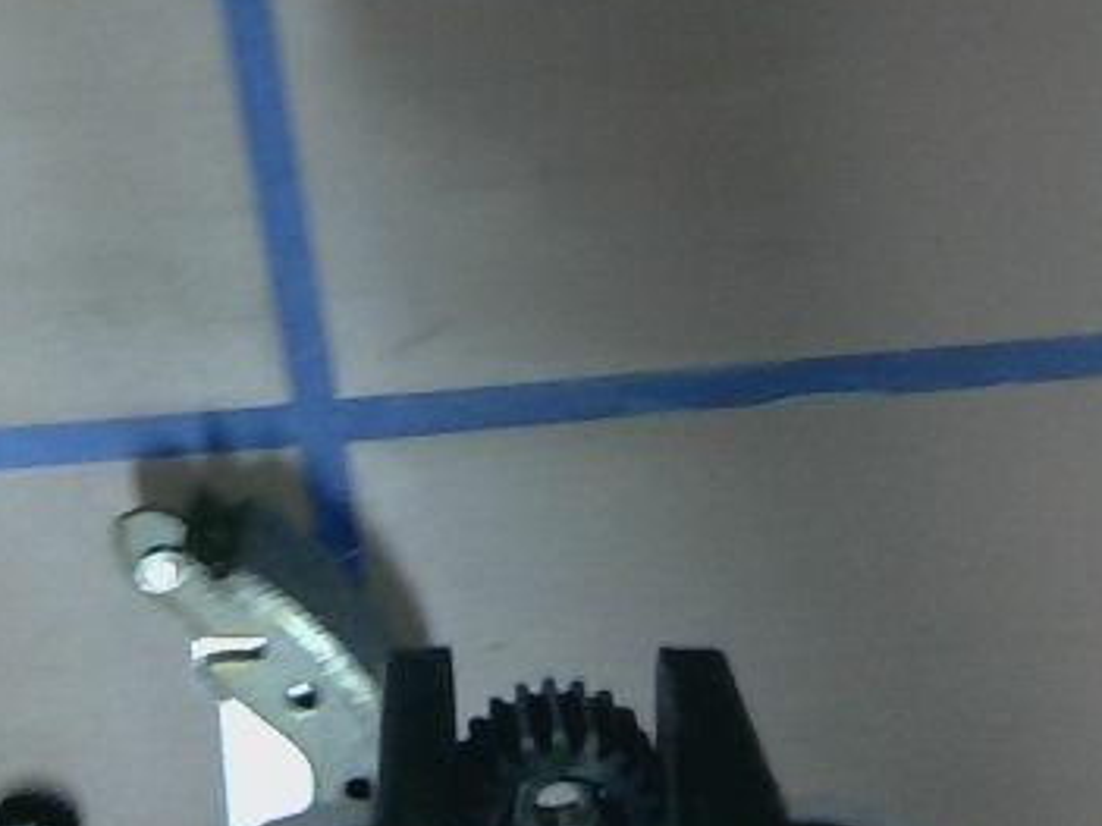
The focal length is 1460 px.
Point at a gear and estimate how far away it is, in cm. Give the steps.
Location: (563, 761)
Edge pixels: (476, 805), (657, 788)
Size in pixels = sqrt((657 - 476)^2 + (805 - 788)^2) = 182 px
Physical size ≈ 1.8 cm
Distance from the camera = focal length * physical size / size in pixels = 1460 * 1.8 / 182 = 14.4 cm
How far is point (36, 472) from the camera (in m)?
0.312
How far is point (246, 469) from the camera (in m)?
0.313
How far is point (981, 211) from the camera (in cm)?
30.0
